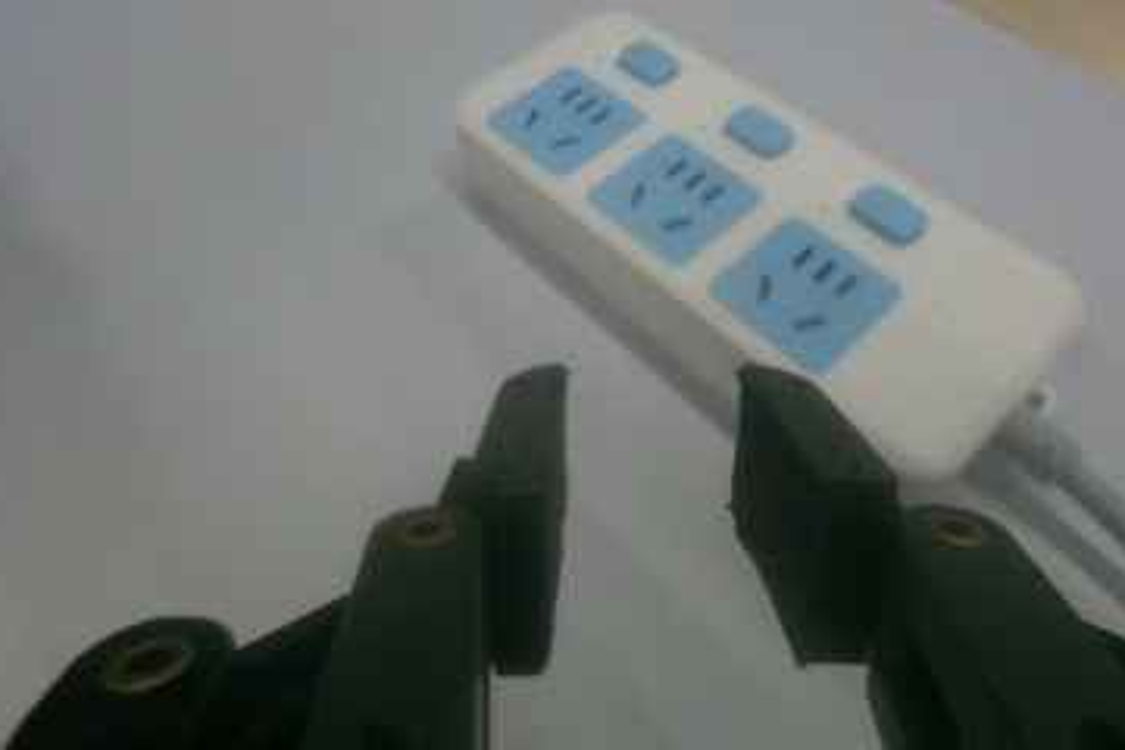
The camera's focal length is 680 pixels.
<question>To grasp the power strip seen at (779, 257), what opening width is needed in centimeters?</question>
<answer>Approximately 7.6 centimeters</answer>
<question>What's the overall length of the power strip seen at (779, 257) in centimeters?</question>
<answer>Approximately 16.5 centimeters</answer>
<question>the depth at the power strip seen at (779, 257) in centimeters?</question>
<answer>Approximately 16.7 centimeters</answer>
